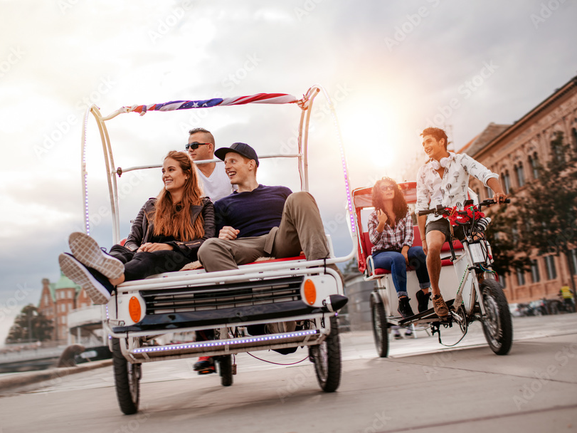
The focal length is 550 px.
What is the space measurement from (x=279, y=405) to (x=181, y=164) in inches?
91.2

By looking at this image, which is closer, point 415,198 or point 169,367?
point 415,198

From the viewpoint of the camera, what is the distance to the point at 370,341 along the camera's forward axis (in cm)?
1305

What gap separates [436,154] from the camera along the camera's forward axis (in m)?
6.00

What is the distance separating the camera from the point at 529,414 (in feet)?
8.22

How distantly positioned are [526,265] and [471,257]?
2516cm

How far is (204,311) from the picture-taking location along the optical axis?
11.1 ft

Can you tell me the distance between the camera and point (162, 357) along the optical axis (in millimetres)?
3460

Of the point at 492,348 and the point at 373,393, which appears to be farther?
the point at 492,348

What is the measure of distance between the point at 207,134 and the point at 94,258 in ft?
12.3

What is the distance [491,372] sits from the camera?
13.3 feet

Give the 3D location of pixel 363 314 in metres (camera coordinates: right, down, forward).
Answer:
(3.95, 5.14, 28.89)

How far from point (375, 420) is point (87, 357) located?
82.5 ft

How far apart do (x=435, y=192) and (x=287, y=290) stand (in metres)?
3.06

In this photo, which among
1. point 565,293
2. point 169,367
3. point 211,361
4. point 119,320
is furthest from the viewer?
point 565,293

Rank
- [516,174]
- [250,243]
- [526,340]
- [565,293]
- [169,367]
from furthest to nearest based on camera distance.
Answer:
[516,174]
[565,293]
[169,367]
[526,340]
[250,243]

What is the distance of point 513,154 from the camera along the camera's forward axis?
43511 mm

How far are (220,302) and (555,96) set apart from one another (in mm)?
38288

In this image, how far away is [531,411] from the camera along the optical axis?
2.57 meters

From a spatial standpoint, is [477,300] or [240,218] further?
[477,300]

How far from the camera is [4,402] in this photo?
228 inches

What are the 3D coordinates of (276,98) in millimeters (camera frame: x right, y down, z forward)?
(-109, -1039, 4813)

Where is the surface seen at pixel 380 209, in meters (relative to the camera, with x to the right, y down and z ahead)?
(1.17, -0.09, 7.00)
